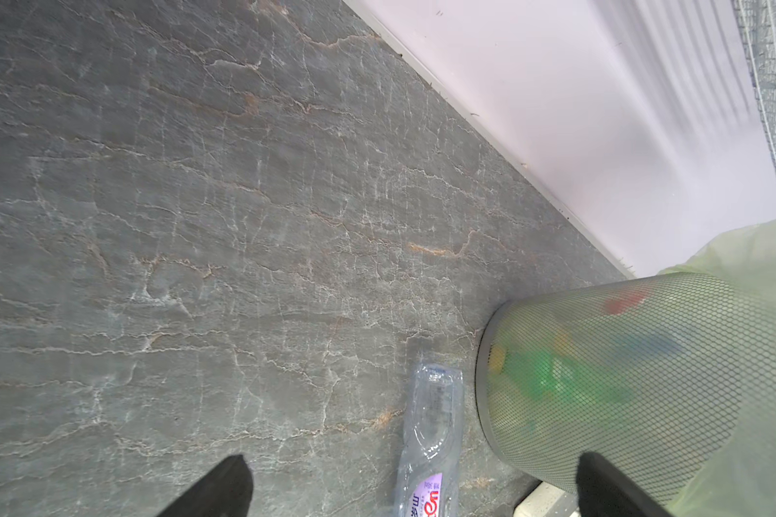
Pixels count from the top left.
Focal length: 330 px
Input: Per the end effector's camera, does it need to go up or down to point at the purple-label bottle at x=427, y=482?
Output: Move the hand down.
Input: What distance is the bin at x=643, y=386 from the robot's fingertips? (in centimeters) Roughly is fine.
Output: That's about 26 cm.
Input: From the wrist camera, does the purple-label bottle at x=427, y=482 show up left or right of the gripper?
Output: right
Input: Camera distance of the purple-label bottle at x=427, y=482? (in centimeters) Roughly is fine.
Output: Estimated at 28 cm.
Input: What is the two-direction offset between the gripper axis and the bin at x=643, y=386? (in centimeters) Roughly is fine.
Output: The gripper should go 19 cm right and 10 cm down.
